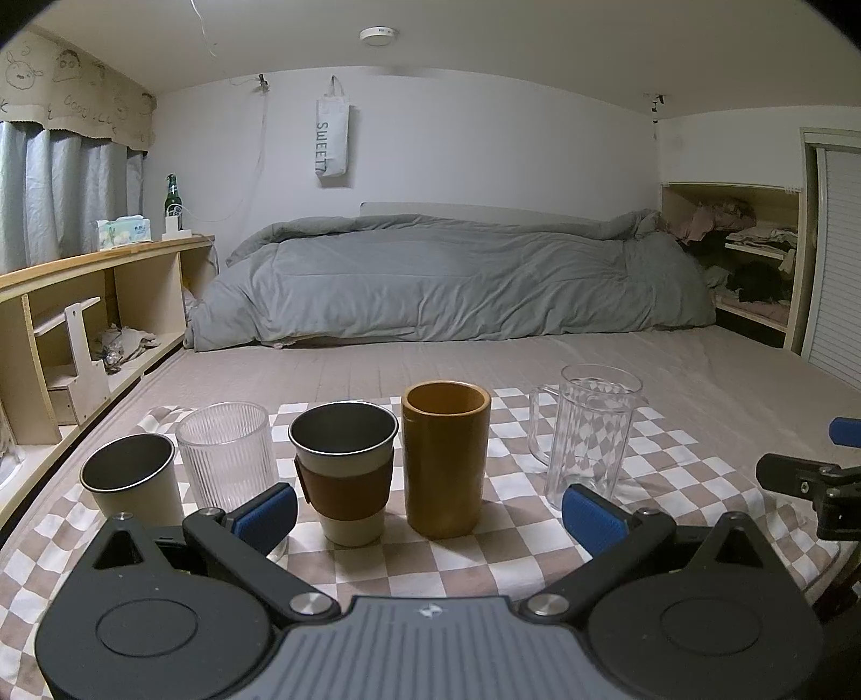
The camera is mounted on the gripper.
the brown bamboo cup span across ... 6 centimeters
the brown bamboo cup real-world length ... 14 centimeters
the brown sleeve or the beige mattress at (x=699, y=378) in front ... The brown sleeve
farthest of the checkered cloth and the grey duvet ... The grey duvet
